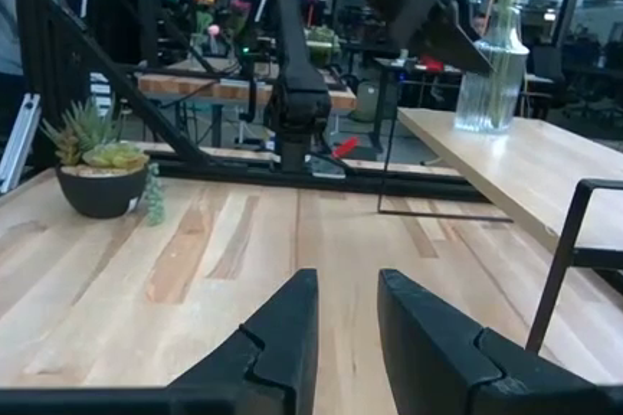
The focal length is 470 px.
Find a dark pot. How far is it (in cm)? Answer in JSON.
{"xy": [102, 196], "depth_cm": 52.1}
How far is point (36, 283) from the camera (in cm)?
40.8
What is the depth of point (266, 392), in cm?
5.6
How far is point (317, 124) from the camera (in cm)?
70.7
